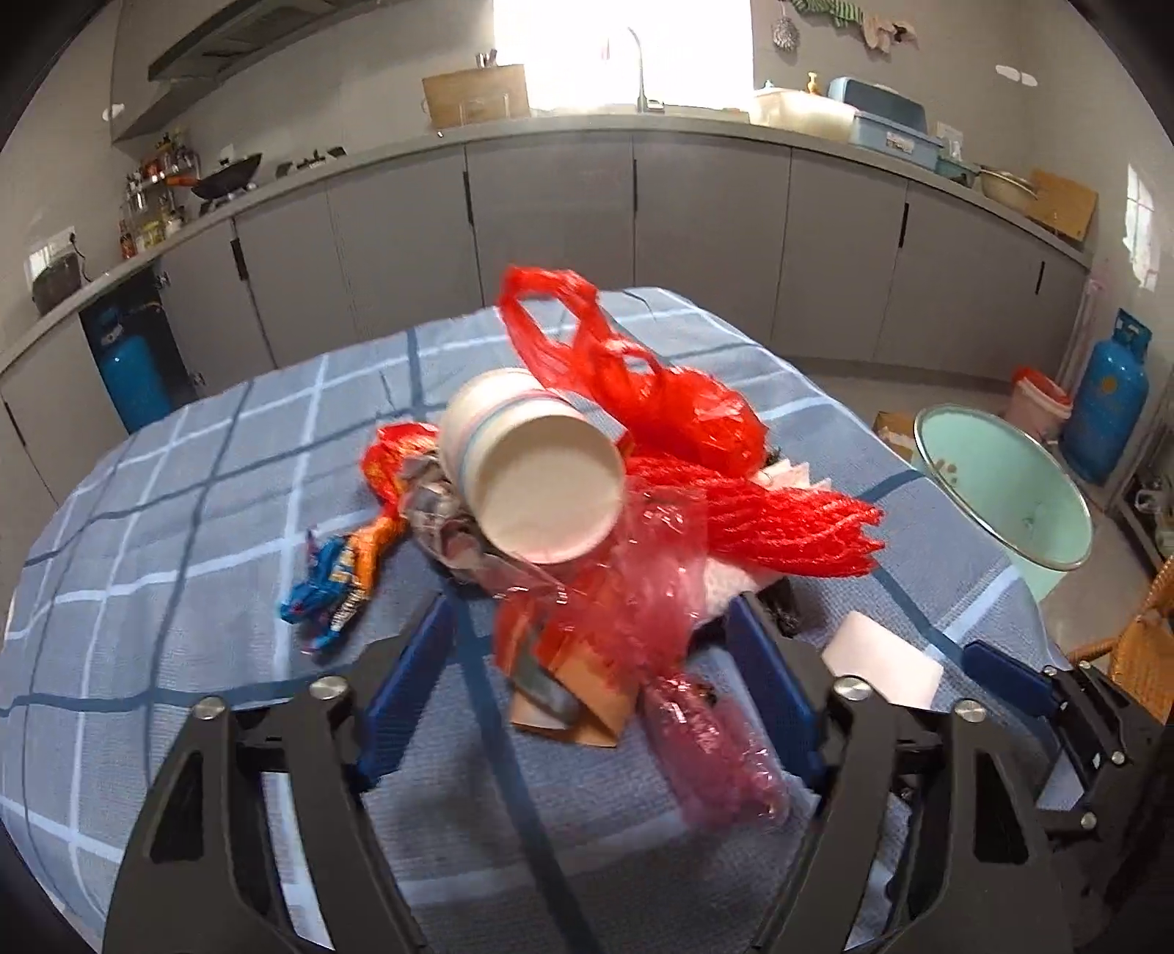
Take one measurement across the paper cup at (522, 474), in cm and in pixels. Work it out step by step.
Actual size ≈ 4.9 cm
Edge pixels: (478, 527), (577, 409)
Size in the image = √((577 − 478)² + (527 − 409)²) = 154 px
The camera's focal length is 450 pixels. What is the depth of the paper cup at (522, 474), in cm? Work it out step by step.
Distance from the camera = focal length × actual size / size in the image = 450 × 4.9 / 154 = 14.3 cm
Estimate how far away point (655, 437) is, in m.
0.175
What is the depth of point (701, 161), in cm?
91.4
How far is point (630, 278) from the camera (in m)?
1.152
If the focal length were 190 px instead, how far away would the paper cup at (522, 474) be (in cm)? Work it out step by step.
Distance from the camera = focal length × actual size / size in the image = 190 × 4.9 / 154 = 6.0 cm
